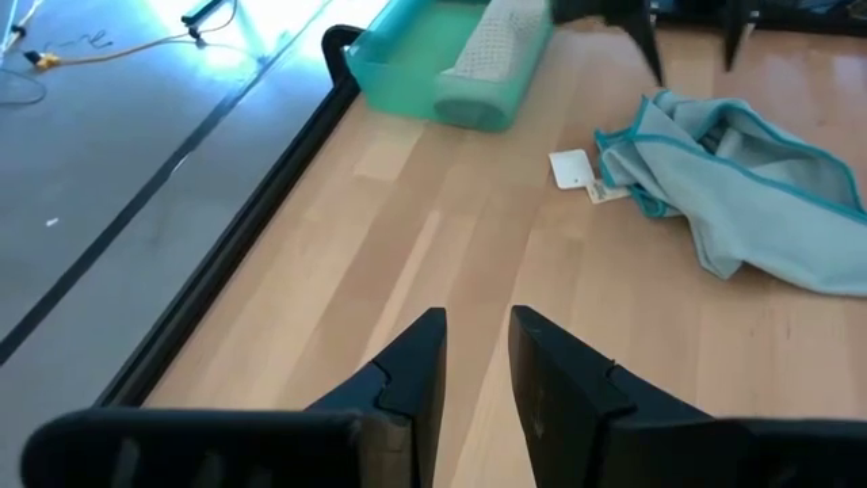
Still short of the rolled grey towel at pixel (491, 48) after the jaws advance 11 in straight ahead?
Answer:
Yep.
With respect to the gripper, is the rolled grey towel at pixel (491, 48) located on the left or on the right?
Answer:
I'm going with right.
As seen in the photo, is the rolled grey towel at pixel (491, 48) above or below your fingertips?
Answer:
In the photo, the rolled grey towel at pixel (491, 48) is above the fingertips.
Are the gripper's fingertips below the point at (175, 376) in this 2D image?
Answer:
Nope.
